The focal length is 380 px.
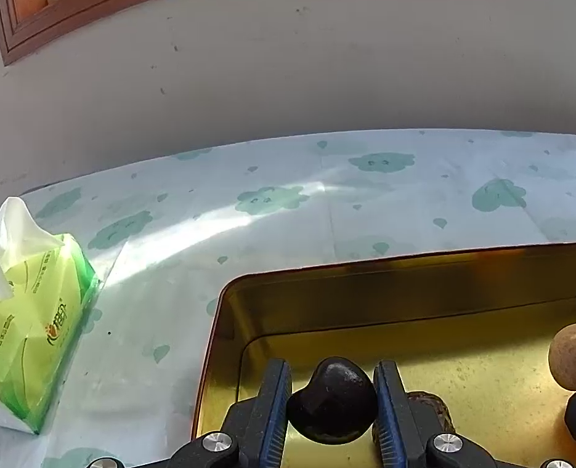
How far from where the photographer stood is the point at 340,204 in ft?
1.043

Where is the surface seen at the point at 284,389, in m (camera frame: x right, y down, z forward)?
(-0.002, 0.045, 0.104)

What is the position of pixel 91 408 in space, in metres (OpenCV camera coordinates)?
(-0.120, 0.098, 0.185)

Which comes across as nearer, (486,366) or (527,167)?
(486,366)

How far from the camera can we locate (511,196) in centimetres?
29.6

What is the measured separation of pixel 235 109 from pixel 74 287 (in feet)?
1.323

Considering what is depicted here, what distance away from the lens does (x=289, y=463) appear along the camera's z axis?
0.489ft

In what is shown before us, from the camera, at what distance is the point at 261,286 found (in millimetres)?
187

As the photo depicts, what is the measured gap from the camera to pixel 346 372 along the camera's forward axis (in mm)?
104

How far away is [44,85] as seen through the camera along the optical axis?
1.832ft

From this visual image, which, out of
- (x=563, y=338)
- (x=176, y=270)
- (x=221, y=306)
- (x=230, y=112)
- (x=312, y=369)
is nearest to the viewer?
(x=563, y=338)

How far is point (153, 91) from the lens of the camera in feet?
1.833

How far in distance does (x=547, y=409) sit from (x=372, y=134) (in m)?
0.356

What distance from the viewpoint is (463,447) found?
6.7 centimetres

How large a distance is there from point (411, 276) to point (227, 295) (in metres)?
0.093

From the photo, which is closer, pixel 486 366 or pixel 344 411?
pixel 344 411

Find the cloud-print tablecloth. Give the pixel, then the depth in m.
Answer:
[390,199], 0.314 m

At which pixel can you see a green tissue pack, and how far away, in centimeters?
(13, 335), 17.6 centimeters

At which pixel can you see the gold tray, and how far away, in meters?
(409,273), 0.183 meters

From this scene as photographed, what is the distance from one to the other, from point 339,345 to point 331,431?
0.331ft
